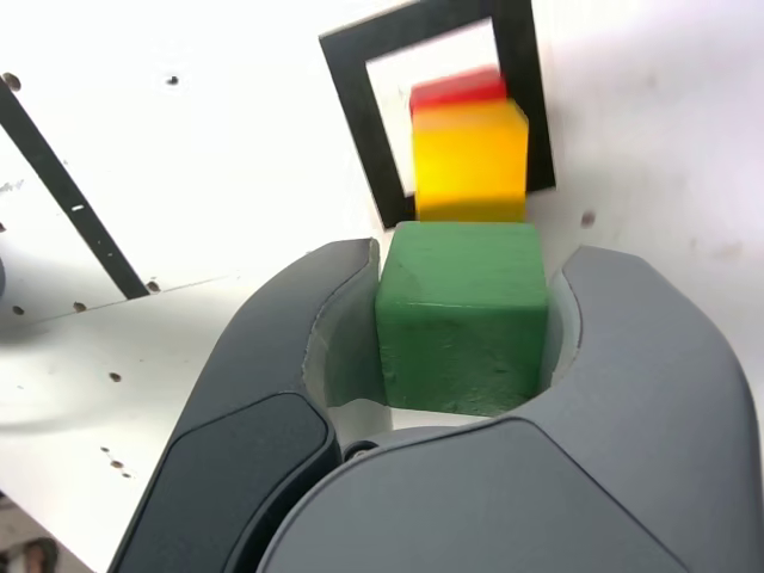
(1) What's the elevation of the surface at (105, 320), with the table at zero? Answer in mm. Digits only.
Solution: 0
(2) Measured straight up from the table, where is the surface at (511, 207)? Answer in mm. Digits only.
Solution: 83
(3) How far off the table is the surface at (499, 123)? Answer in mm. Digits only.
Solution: 78
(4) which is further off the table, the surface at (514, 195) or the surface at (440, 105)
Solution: surface at (514, 195)
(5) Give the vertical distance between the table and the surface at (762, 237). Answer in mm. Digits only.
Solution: 0
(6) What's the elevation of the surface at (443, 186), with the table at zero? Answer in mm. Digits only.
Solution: 82
